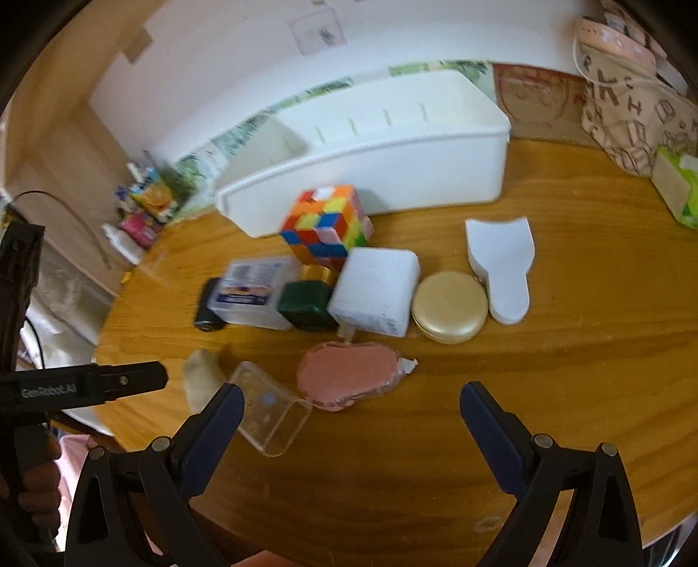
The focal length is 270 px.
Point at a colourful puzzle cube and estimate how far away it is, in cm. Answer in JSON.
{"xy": [326, 221], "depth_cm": 20.0}
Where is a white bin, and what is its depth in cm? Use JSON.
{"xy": [413, 140], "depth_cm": 17.4}
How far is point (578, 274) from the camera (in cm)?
16.2
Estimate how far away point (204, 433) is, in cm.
7.1
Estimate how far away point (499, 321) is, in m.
0.166
